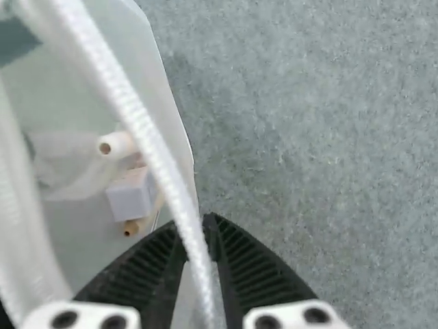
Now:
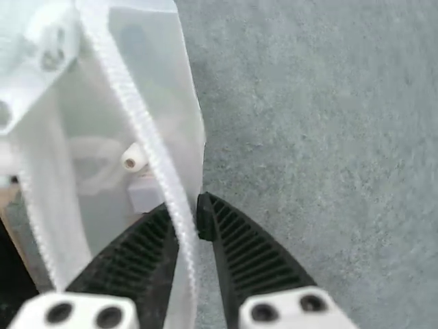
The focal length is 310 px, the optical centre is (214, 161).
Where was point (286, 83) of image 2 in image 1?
[290, 91]
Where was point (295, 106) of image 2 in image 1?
[299, 117]
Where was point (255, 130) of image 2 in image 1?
[253, 145]
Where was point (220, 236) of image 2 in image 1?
on the gripper
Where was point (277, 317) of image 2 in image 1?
on the gripper
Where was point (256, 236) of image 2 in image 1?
on the gripper
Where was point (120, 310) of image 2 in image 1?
on the gripper
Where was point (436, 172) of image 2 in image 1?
out of view
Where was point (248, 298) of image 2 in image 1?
on the gripper
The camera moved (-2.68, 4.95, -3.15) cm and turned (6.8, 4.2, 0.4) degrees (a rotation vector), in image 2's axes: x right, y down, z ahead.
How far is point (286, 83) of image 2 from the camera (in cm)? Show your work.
In image 1: (290, 91)
Lens distortion: small
Without the rotation = (290, 91) rotated by (-6.8, -4.2, -0.4) degrees = (265, 129)
Shift in y = 129 − 83 = 46 px
Pixels from centre = 129 − 161 = -32 px
Depth = (focal length × move down − pixels from centre × move ahead) / shift = (310 × 4.95 − (-32) × (-3.15)) / 46 = (1534.5 − 100.8) / 46 = 1433.7 / 46 = 31.2 cm
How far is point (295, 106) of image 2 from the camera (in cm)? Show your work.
In image 1: (299, 117)
Lens distortion: small
Without the rotation = (299, 117) rotated by (-6.8, -4.2, -0.4) degrees = (274, 154)
Shift in y = 154 − 106 = 48 px
Pixels from centre = 154 − 161 = -7 px
Depth = (focal length × move down − pixels from centre × move ahead) / shift = (310 × 4.95 − (-7) × (-3.15)) / 48 = (1534.5 − 22.05) / 48 = 1512.45 / 48 = 31.5 cm
